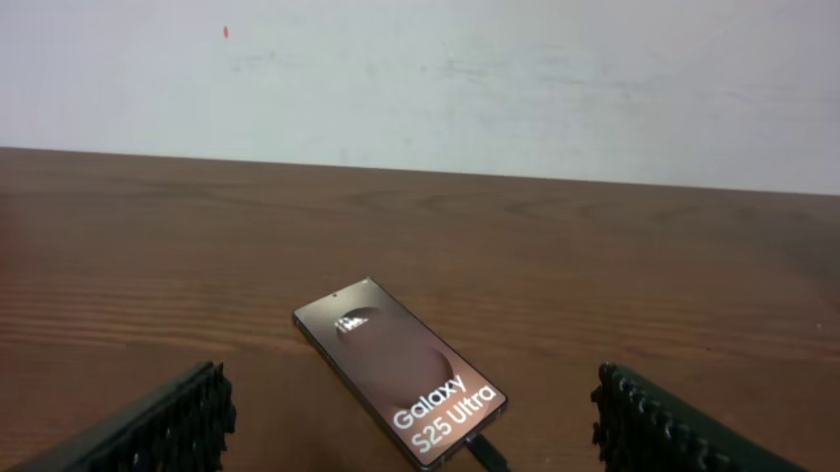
relative position of the phone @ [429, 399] wrt fingertips in gripper coords
Options: right 0.4 centimetres, then up 14.7 centimetres, then forward 13.4 centimetres | right 0.4 centimetres, then down 14.7 centimetres, then forward 13.4 centimetres

right 0.4 centimetres, then down 14.7 centimetres, then forward 13.4 centimetres

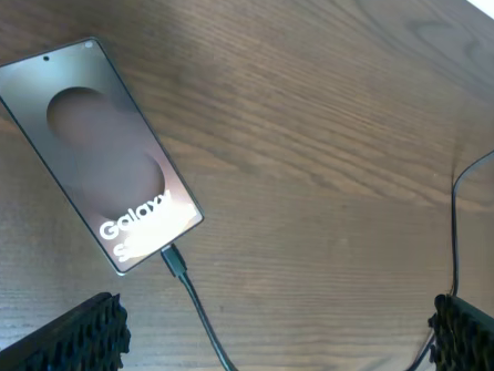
relative position of the phone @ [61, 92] wrt fingertips in gripper coords
Options: left 15.9 centimetres, then up 2.2 centimetres, then forward 18.4 centimetres | left 15.9 centimetres, then down 2.2 centimetres, then forward 18.4 centimetres | right 15.9 centimetres, then up 2.2 centimetres, then forward 18.4 centimetres | right 15.9 centimetres, then down 2.2 centimetres, then forward 18.4 centimetres

left 15.9 centimetres, then up 2.2 centimetres, then forward 18.4 centimetres

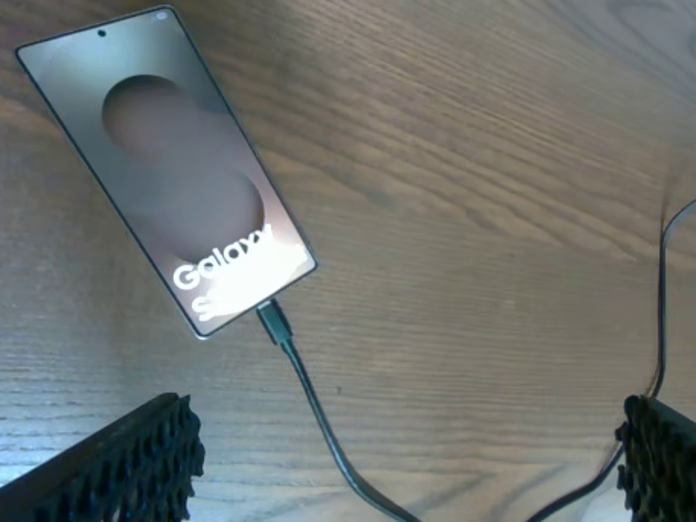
relative position of the phone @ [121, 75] wrt fingertips in gripper coords
Options: left 15.1 centimetres, then down 4.2 centimetres, then forward 18.8 centimetres | right 15.1 centimetres, then down 4.2 centimetres, then forward 18.8 centimetres | left 15.1 centimetres, then up 4.2 centimetres, then forward 18.8 centimetres | right 15.1 centimetres, then up 4.2 centimetres, then forward 18.8 centimetres

left 15.1 centimetres, then up 4.2 centimetres, then forward 18.8 centimetres

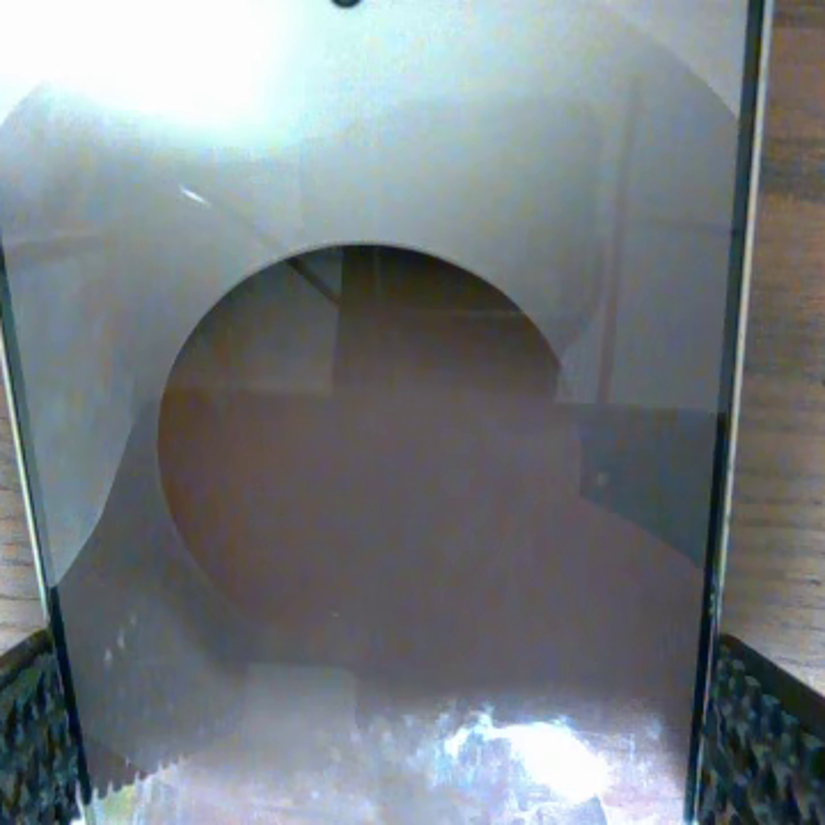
relative position of the phone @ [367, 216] wrt fingertips in gripper coords
Options: left 0.3 centimetres, then down 5.7 centimetres, then forward 0.5 centimetres | left 0.3 centimetres, then up 5.7 centimetres, then forward 0.5 centimetres

left 0.3 centimetres, then up 5.7 centimetres, then forward 0.5 centimetres

